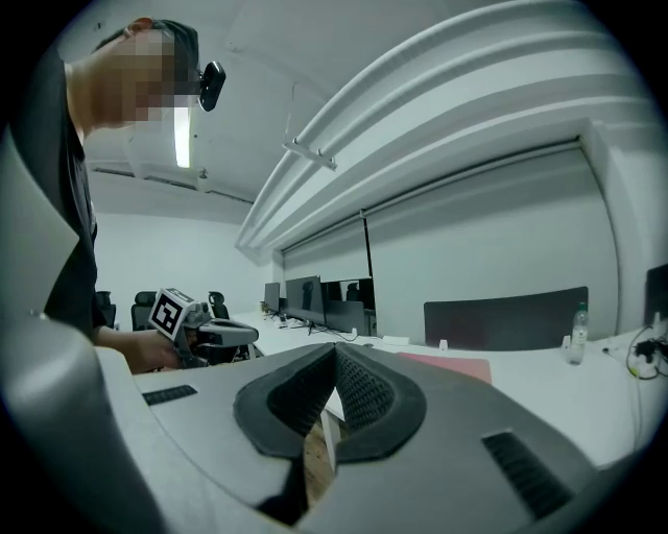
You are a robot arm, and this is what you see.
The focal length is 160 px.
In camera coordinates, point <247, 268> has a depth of 2934 mm.
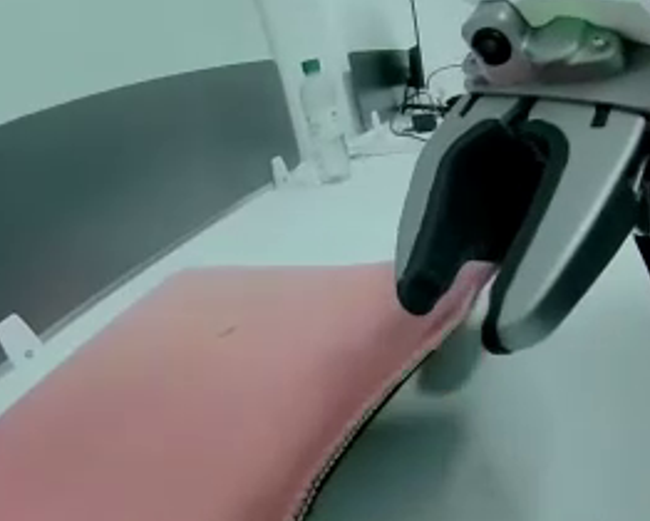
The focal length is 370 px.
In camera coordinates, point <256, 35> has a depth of 1194 mm.
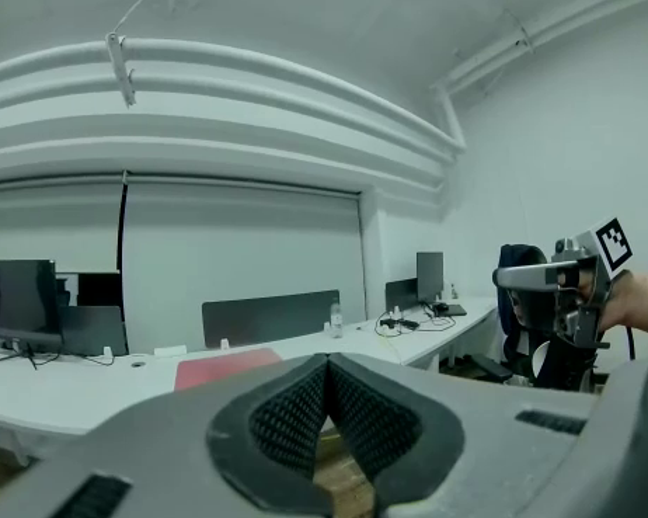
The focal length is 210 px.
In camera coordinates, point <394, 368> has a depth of 92 mm.
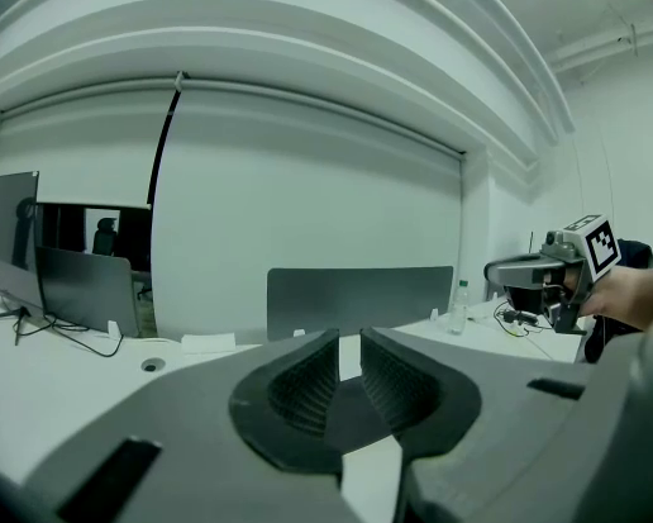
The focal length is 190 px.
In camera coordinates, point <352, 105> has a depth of 792 mm.
